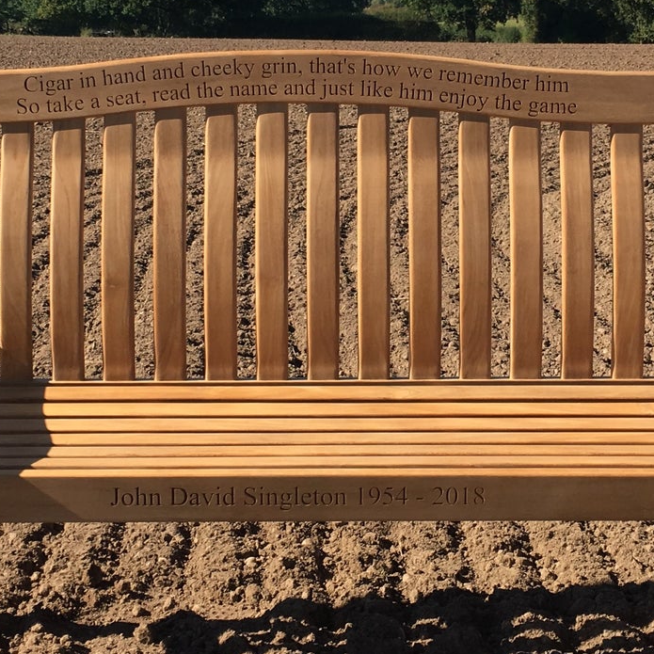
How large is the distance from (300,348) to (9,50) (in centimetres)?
1900

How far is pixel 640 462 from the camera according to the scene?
2440 mm

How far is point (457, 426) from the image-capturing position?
2.66 metres

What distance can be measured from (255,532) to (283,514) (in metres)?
1.24

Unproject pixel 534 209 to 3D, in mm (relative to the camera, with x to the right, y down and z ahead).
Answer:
(497, -284, 2910)

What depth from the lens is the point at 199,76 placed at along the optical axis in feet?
9.48

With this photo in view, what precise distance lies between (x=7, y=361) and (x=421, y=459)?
1059 millimetres

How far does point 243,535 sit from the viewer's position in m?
3.59

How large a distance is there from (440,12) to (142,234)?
46769 millimetres

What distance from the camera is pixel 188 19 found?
49.7 metres

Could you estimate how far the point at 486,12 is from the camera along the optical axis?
51243 millimetres

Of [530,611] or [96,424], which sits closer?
[96,424]

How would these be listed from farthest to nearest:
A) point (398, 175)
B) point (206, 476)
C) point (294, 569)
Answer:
point (398, 175)
point (294, 569)
point (206, 476)

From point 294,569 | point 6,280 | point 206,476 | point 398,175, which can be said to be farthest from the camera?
point 398,175

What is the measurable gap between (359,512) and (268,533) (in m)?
1.24

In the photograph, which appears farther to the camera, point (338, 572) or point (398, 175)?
point (398, 175)

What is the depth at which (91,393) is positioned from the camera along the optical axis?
9.26 feet

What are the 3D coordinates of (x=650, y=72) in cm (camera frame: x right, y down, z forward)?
(75, -59, 278)

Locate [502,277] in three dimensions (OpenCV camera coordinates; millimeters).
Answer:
(870, -251, 6033)

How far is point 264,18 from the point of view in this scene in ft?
166

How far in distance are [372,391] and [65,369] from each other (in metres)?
0.75

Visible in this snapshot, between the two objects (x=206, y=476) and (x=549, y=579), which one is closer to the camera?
(x=206, y=476)

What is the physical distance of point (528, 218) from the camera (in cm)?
291
